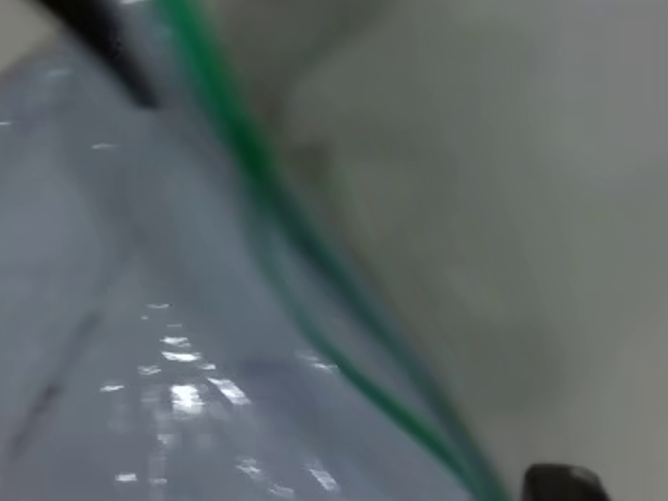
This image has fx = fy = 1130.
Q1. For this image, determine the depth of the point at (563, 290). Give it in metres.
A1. 0.349

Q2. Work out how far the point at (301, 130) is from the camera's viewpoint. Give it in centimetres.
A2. 38.4

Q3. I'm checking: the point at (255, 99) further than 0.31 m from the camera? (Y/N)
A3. Y

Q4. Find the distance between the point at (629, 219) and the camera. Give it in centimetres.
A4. 35.2

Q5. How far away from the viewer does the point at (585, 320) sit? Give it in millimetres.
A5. 345

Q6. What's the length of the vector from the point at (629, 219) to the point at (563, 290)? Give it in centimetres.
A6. 3.1

